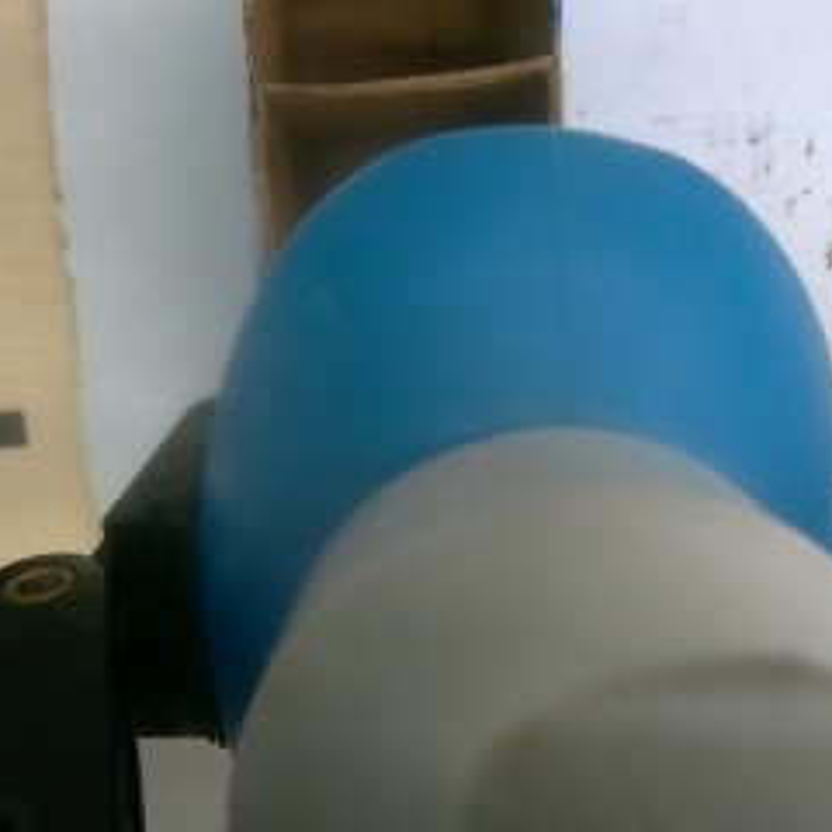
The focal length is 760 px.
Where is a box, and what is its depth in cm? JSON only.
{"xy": [407, 84], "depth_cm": 24.1}
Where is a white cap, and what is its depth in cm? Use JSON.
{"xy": [598, 663], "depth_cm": 5.2}
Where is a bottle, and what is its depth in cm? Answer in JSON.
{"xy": [528, 331], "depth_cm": 7.9}
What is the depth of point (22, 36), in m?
0.401
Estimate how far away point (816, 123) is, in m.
0.400
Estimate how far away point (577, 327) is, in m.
0.079
